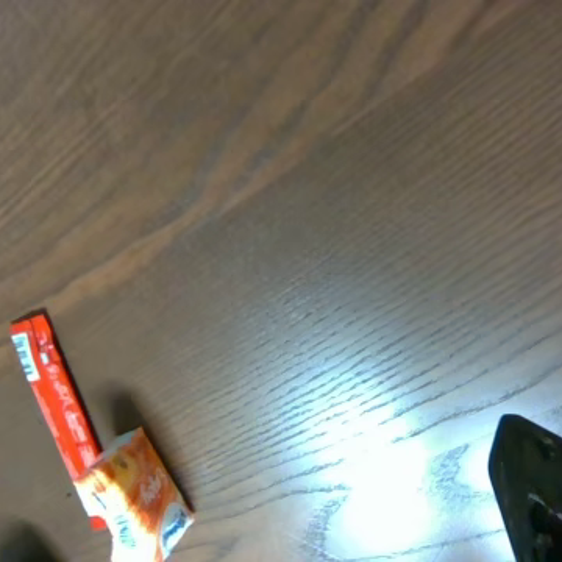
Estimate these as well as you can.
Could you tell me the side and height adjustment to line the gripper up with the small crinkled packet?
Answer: Left: 2.3 in and down: 6.5 in
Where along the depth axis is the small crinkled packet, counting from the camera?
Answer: 11.7 in
